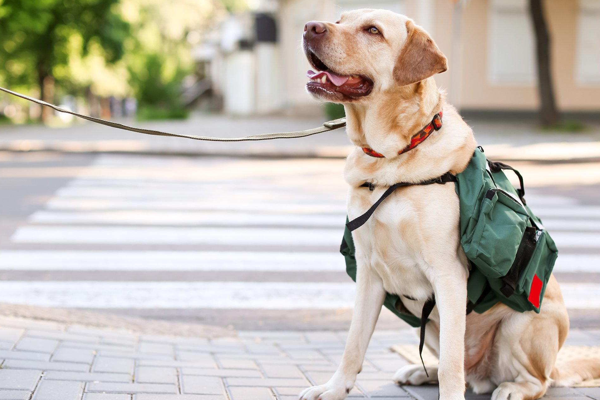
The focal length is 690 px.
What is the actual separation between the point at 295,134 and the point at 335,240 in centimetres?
394

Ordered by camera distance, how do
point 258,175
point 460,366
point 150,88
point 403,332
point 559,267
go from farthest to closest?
point 150,88 → point 258,175 → point 559,267 → point 403,332 → point 460,366

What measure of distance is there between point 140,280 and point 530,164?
438 inches

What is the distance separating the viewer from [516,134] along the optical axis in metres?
19.8

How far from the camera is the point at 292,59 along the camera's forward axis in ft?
102

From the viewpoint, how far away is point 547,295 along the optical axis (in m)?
3.33

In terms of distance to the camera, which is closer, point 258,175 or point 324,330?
point 324,330

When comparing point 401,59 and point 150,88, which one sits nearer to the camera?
point 401,59

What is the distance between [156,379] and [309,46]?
1799 mm

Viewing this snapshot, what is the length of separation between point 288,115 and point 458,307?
28.0 metres

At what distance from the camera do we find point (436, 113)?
3.18 meters

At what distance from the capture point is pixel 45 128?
26.4 metres

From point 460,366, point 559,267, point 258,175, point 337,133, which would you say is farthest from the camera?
point 337,133

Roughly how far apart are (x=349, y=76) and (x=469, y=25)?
2208 centimetres

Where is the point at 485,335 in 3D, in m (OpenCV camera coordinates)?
(0.91, 0.66, 3.36)

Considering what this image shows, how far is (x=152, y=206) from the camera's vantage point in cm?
931

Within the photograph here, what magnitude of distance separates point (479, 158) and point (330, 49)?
2.82 feet

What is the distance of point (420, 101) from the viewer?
313 cm

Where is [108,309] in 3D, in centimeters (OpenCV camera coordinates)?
(-143, 82, 518)

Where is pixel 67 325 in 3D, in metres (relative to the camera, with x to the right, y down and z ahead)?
(-1.47, 0.79, 4.37)

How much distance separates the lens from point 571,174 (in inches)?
526

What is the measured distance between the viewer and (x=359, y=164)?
3222 millimetres

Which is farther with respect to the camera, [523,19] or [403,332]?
[523,19]
